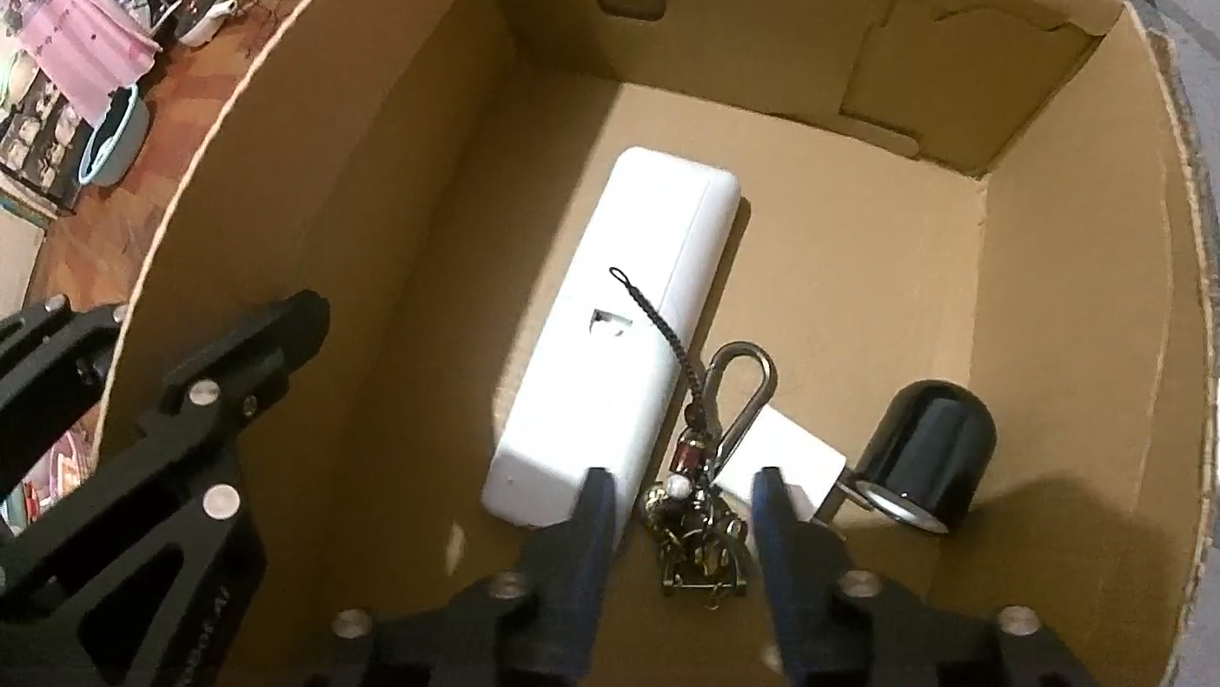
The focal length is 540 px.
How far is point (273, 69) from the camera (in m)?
0.085
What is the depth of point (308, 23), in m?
0.089
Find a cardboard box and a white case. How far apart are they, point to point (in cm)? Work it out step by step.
Cardboard box: pixel (938, 112), depth ~ 17.5 cm
White case: pixel (591, 403), depth ~ 15.7 cm
Gap in the image plane ~ 16.4 cm
Depth gap = 17.5 - 15.7 = 1.8 cm
Total distance = sqrt(gap in the image plane**2 + depth gap**2) = sqrt(16.4**2 + 1.8**2) = 16.5 cm
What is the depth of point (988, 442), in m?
0.140
